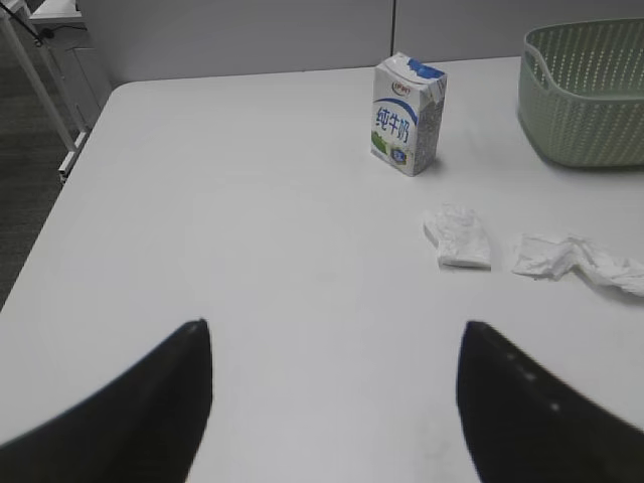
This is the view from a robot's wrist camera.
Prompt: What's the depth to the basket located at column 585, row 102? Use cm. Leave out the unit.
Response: 46.4

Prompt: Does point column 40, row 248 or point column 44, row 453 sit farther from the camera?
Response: point column 40, row 248

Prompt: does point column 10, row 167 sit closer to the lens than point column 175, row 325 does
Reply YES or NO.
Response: NO

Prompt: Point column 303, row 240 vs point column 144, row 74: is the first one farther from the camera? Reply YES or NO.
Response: NO

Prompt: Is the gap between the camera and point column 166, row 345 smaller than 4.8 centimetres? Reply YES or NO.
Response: NO

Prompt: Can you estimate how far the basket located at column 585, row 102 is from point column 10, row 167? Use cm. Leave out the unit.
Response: 178.8

